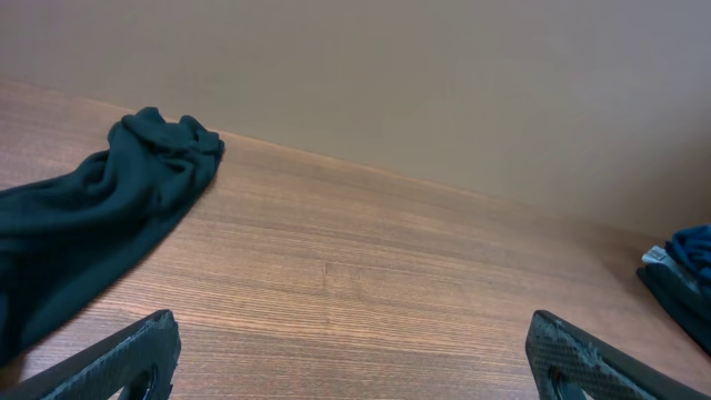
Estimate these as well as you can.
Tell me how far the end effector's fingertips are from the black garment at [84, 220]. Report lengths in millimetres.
275

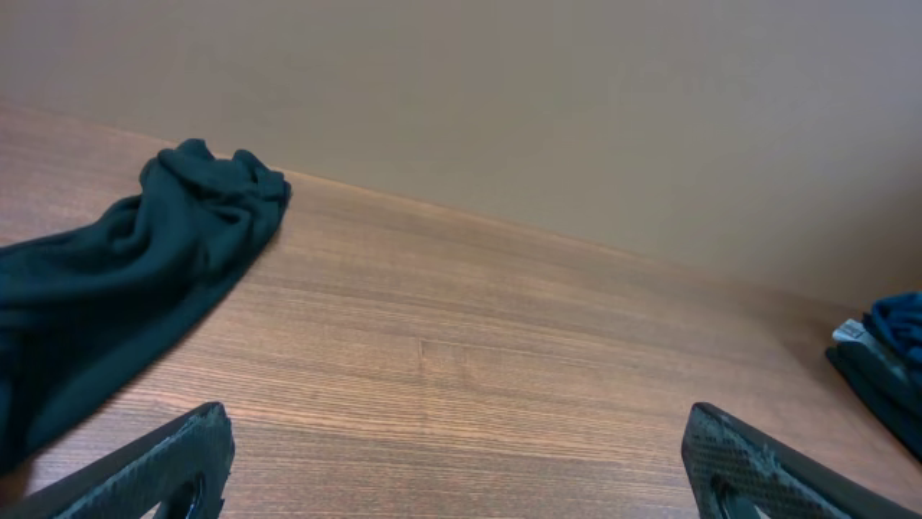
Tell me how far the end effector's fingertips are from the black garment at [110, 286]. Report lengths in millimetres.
275

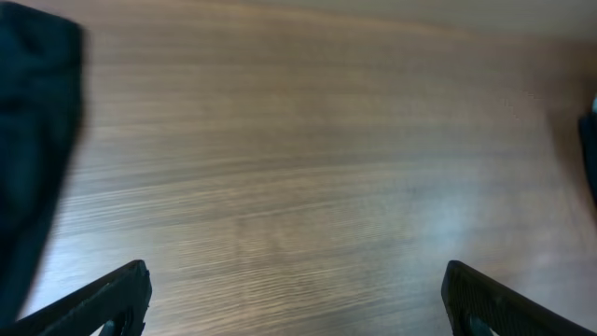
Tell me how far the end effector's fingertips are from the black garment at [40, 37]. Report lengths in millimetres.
351

